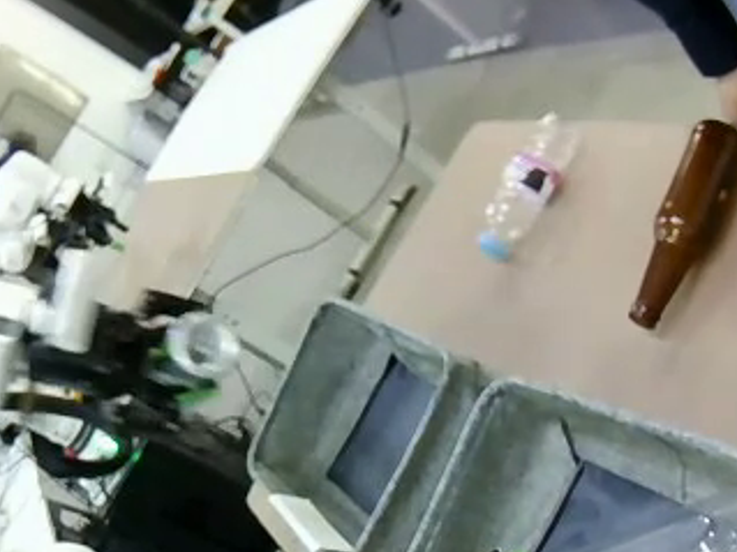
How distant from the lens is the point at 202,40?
4.55 metres

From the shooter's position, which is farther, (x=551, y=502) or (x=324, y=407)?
(x=324, y=407)

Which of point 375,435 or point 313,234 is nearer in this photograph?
point 375,435

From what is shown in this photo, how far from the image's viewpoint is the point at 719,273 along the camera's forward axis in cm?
67.5

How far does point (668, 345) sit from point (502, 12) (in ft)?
9.96

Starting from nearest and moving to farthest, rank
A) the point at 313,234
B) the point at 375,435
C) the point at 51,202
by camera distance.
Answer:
the point at 375,435, the point at 51,202, the point at 313,234

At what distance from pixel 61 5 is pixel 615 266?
490.1cm

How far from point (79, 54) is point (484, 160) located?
15.098 feet

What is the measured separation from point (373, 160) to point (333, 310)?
1.52 metres

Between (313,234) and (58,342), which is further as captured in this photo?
(313,234)

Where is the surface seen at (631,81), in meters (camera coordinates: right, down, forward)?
(0.809, -0.598, 2.468)

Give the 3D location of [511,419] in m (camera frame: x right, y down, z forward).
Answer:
(0.115, 0.110, 0.658)

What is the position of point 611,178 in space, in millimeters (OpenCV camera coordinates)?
(253, -104, 857)

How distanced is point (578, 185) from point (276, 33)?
1786 millimetres

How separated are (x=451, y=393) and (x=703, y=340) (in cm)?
21.8

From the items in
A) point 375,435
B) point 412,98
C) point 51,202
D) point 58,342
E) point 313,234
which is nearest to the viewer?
point 58,342

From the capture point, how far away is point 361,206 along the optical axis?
2.48m

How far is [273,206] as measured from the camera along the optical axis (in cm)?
235.7

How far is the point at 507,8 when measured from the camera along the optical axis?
3.47 meters

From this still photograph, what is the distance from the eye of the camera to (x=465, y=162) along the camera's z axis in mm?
1124

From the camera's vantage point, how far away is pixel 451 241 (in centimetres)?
104.2

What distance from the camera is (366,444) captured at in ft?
3.07

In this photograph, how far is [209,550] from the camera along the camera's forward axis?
1.99m
